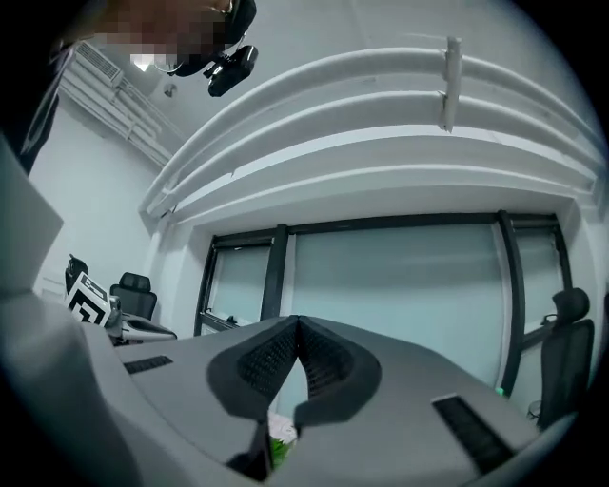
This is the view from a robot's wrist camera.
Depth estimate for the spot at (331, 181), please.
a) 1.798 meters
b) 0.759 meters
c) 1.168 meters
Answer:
b
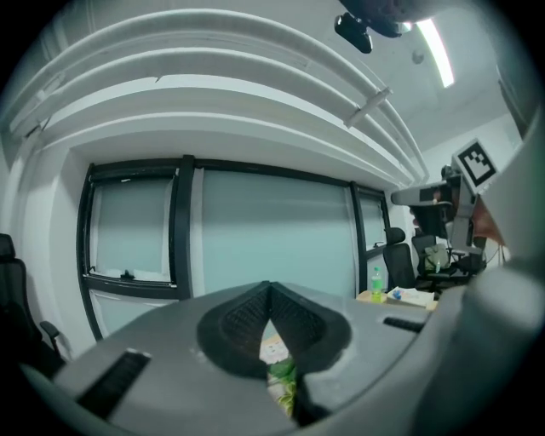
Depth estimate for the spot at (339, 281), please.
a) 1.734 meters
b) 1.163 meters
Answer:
b
